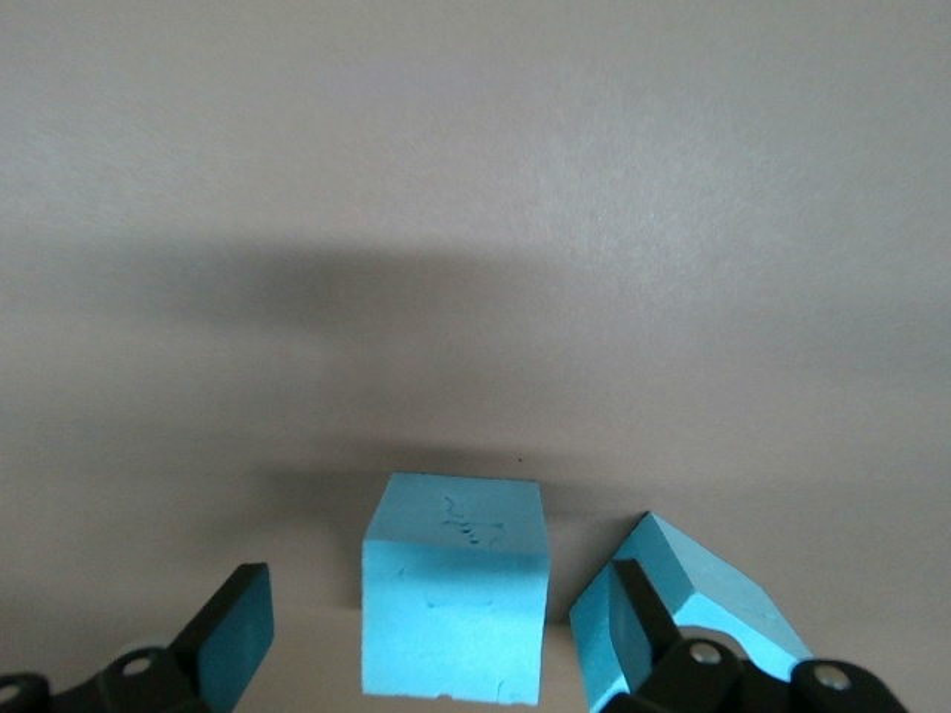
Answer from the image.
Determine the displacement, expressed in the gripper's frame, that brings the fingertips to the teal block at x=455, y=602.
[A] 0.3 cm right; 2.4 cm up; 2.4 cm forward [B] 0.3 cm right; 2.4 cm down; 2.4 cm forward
B
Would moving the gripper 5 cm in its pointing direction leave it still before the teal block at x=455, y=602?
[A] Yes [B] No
B
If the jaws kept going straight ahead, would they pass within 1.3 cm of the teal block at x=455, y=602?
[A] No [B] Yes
A
